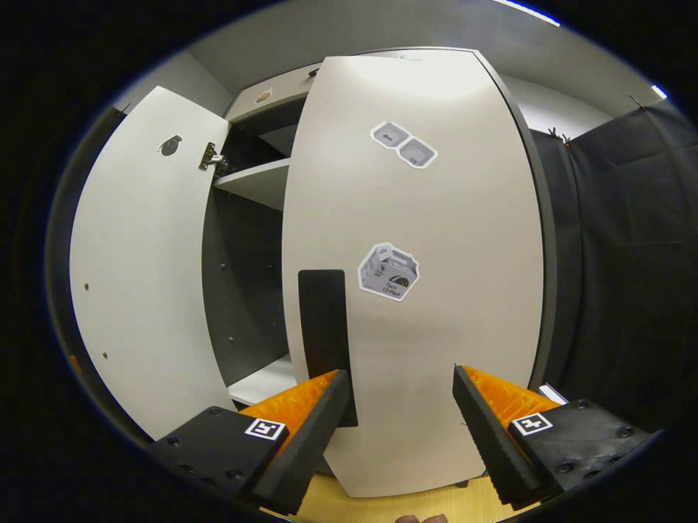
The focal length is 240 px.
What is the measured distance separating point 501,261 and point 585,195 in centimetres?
110.4

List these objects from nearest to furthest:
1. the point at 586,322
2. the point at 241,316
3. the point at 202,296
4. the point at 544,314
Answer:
the point at 544,314 < the point at 202,296 < the point at 241,316 < the point at 586,322

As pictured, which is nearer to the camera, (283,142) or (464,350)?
(464,350)

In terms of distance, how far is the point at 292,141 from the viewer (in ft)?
1.68

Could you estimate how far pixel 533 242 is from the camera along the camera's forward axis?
17.0cm

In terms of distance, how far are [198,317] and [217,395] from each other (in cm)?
17.4

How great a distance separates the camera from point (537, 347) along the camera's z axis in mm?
163

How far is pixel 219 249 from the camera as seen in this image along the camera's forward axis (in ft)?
1.33

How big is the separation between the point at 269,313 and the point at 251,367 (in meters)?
0.16

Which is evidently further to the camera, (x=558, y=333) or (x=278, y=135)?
(x=558, y=333)

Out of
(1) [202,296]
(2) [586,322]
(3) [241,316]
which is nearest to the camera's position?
(1) [202,296]

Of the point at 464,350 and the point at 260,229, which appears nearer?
the point at 464,350

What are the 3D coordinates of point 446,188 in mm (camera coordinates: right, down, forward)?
(84, -75, 183)

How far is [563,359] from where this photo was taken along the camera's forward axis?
668mm

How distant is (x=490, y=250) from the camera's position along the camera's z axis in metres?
0.18

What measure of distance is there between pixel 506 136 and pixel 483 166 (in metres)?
0.07

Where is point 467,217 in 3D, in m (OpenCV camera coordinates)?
(0.101, -0.045, 0.180)

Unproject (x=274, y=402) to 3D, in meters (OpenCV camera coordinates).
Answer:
(-0.042, 0.080, 0.094)

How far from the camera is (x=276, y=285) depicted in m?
0.60

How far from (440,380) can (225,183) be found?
1.568 ft

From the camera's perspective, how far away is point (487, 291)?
176 mm

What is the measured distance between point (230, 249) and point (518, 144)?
1.679 ft

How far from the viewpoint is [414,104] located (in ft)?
0.63
